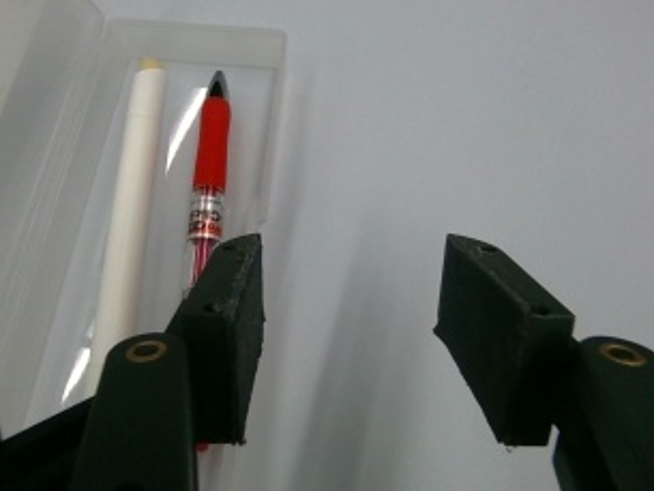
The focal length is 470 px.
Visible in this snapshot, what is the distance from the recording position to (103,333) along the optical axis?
0.142 metres

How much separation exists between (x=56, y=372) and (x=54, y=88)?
0.103 m

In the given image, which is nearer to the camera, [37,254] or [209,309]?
[209,309]

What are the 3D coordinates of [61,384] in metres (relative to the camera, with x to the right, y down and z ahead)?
(-0.087, 0.046, 0.149)

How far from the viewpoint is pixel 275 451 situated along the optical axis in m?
0.145

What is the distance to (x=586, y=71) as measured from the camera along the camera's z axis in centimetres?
20.3

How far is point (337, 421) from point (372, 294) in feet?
0.143

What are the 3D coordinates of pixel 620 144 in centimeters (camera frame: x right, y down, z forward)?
(11.9, -4.1, 19.0)

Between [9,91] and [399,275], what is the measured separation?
5.72 inches

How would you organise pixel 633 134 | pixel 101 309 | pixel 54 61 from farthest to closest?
pixel 633 134 → pixel 54 61 → pixel 101 309

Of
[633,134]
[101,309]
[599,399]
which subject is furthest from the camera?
[633,134]

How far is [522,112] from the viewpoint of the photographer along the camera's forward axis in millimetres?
194

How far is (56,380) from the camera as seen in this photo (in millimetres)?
150

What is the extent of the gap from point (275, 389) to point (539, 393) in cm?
9.5

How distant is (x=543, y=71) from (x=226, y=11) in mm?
143

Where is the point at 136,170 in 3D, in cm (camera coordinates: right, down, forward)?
(-6.8, -2.7, 16.4)

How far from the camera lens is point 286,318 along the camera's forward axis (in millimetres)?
160

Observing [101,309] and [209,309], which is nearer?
[209,309]

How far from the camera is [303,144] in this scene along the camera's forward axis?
18.5 cm

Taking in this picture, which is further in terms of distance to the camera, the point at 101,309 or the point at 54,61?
the point at 54,61

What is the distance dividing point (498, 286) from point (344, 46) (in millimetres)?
157

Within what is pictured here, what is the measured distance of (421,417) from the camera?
15.1cm

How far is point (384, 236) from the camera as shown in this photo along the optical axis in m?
0.172
